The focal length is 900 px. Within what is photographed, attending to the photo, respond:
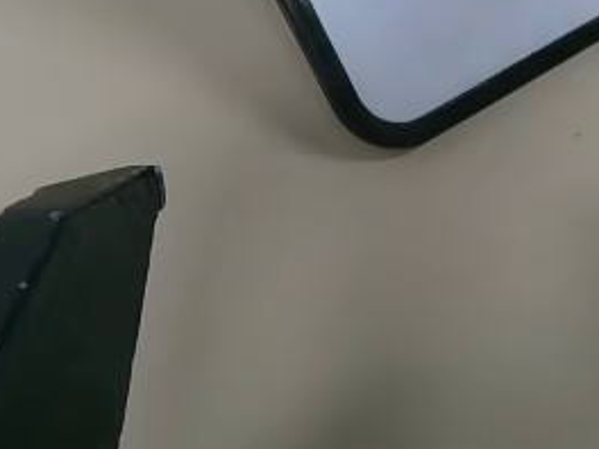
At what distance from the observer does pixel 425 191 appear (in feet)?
0.549

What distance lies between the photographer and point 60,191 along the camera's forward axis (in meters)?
0.091

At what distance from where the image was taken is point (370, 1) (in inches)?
6.62

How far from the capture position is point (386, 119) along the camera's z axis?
169 mm

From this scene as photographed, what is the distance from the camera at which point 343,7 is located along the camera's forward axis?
6.57 inches

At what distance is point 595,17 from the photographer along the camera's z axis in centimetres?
17.9

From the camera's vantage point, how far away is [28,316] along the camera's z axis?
0.070 m

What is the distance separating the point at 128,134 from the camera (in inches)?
6.92

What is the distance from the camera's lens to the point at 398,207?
0.544ft
